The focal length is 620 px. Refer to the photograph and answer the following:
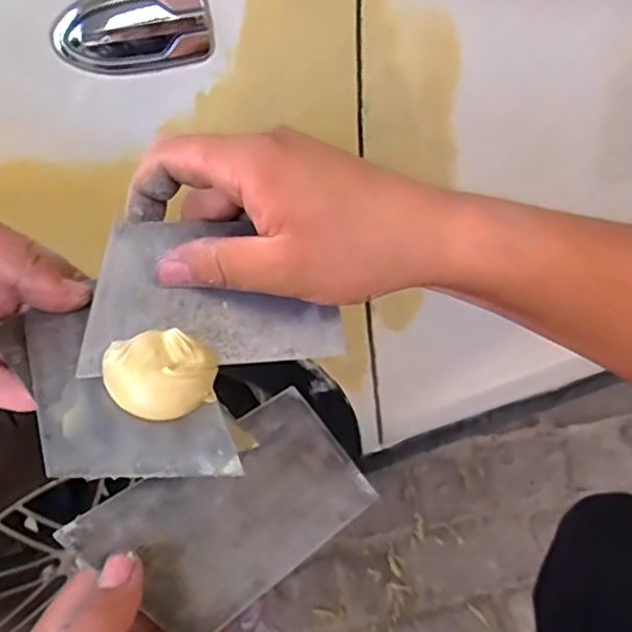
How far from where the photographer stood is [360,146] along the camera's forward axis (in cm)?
54.9

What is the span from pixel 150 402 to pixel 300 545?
107mm

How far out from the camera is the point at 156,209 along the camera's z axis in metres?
0.30

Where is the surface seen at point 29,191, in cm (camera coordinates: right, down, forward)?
(-21.7, -9.5, 46.3)

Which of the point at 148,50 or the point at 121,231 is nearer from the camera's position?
the point at 121,231

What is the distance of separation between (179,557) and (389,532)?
88.3 centimetres

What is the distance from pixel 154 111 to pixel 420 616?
88.6cm

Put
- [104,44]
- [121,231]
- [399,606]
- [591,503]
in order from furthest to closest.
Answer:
1. [399,606]
2. [591,503]
3. [104,44]
4. [121,231]

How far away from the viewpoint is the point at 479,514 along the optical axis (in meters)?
1.12

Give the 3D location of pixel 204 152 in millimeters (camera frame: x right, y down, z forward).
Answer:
(-50, -74, 277)

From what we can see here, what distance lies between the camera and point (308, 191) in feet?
0.88

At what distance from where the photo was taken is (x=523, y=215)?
11.37 inches

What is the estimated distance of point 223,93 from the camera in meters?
0.48

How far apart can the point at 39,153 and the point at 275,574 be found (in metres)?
0.35

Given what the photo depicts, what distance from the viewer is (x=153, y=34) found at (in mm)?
443

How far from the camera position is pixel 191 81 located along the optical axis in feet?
1.54

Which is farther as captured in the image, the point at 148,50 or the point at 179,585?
the point at 148,50

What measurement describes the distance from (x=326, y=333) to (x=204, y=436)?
3.36 inches

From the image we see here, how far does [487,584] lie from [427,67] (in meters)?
0.85

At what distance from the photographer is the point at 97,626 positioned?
0.24 meters

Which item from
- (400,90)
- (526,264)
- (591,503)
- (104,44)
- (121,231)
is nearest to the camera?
(526,264)

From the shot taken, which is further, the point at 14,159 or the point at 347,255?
the point at 14,159

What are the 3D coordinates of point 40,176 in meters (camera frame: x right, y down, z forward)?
(-0.209, -0.106, 0.463)
